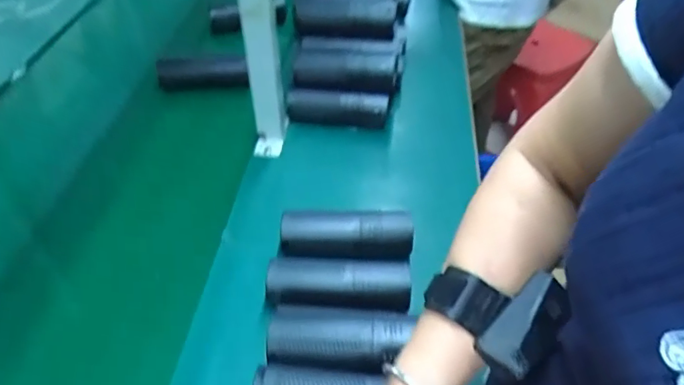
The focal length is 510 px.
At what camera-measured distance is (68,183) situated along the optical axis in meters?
1.564

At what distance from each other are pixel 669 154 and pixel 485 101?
1.437 m

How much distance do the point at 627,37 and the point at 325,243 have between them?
43.5cm

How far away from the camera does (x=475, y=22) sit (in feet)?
4.051

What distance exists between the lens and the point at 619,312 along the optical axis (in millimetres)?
195

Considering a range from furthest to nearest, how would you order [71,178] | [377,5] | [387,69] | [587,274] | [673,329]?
[71,178]
[377,5]
[387,69]
[587,274]
[673,329]

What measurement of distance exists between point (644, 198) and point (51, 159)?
1.741 m

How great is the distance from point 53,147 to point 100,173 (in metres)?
0.175

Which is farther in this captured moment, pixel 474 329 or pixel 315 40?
pixel 315 40

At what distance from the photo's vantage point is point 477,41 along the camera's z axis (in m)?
1.246

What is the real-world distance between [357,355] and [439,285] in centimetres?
14.3

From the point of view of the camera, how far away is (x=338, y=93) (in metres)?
0.834

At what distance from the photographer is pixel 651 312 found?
187 millimetres

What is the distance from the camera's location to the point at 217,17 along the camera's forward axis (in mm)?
1154

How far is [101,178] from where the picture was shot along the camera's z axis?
174.0 cm

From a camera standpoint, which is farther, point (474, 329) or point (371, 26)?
point (371, 26)

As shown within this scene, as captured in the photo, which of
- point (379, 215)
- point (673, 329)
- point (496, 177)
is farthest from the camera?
point (379, 215)

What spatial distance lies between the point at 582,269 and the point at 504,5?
3.829 feet

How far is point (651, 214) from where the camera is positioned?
197 millimetres

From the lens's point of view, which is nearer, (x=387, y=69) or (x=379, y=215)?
(x=379, y=215)

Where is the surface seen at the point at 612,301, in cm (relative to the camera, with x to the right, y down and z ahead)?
(10.5, 4.3, 19.9)

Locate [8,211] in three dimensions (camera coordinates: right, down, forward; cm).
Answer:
(-71.3, 4.0, 108.5)

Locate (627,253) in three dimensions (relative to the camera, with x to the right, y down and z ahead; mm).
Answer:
(111, 24, 199)
